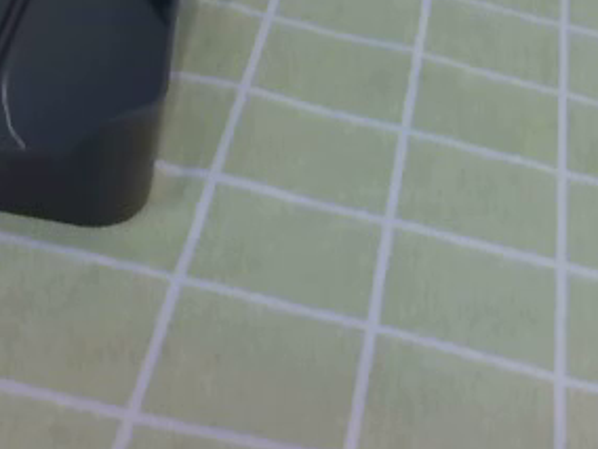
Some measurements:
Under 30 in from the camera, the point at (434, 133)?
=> yes
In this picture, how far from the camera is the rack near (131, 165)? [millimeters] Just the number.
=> 333
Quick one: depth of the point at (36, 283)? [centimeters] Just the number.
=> 32.6
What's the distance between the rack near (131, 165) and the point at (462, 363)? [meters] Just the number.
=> 0.100
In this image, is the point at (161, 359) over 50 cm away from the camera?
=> no
